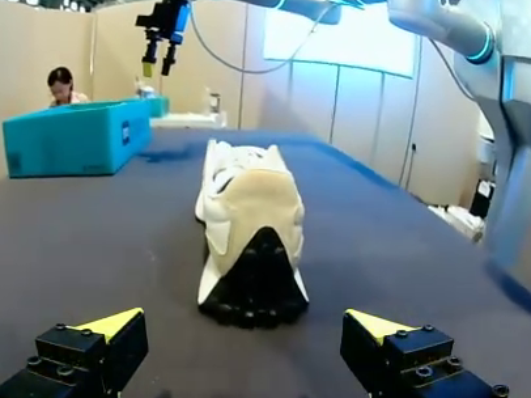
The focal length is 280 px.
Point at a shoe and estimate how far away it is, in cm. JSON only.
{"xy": [250, 206], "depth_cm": 18.4}
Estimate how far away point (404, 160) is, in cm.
229.4
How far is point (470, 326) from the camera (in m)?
0.191
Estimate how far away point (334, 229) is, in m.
0.374
